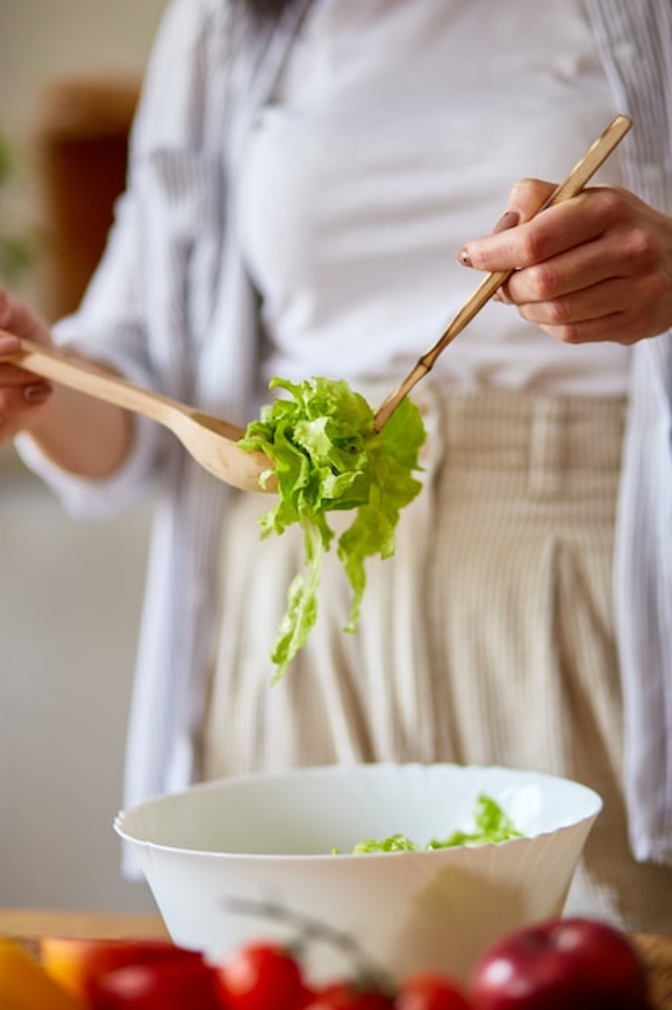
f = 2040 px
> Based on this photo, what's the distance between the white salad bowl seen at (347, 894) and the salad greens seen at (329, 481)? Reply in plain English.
The real-world distance between the white salad bowl seen at (347, 894) and the salad greens seen at (329, 481) is approximately 24.9 centimeters.
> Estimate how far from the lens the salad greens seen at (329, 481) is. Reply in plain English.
The distance between the lens and the salad greens seen at (329, 481) is 113.9 centimeters.
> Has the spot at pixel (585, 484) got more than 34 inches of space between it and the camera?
Yes.
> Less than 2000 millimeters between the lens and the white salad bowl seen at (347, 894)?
Yes.
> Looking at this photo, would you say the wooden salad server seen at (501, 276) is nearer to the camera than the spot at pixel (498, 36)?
Yes.
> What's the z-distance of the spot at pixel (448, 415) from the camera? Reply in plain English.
From where the picture was taken, the spot at pixel (448, 415) is about 139.8 centimeters away.
